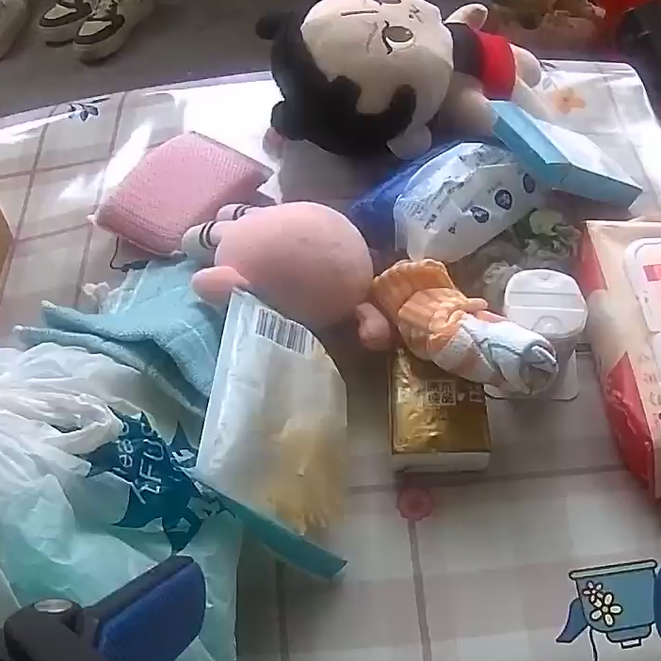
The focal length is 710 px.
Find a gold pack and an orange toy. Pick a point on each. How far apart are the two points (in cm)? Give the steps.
Gold pack: at (437, 420), depth ~ 39.7 cm
Orange toy: at (427, 302), depth ~ 39.8 cm
Offset in the image plane ~ 6.7 cm
Depth offset = 39.8 - 39.7 = 0.1 cm
Straight-line distance = sqrt(offset in the image plane**2 + depth offset**2) = sqrt(6.7**2 + 0.1**2) = 6.7 cm
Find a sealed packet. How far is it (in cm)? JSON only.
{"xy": [272, 411], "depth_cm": 33.2}
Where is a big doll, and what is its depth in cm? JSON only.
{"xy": [380, 62], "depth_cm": 45.0}
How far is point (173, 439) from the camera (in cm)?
33.3
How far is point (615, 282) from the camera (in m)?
0.430
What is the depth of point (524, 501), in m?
0.406
